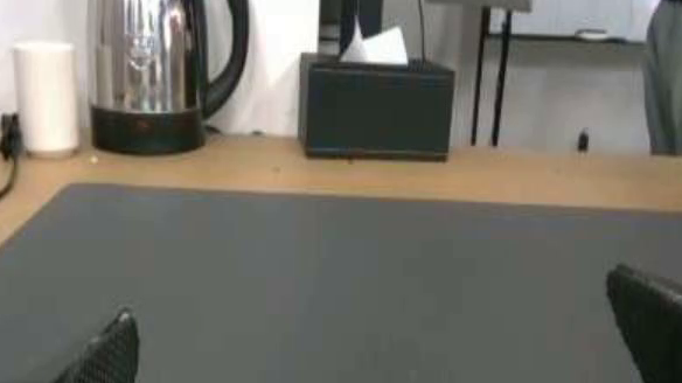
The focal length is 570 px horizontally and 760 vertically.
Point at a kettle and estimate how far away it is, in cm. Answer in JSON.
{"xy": [153, 92], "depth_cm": 69.7}
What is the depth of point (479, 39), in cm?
263.5
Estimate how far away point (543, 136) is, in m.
2.905
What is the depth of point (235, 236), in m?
0.495
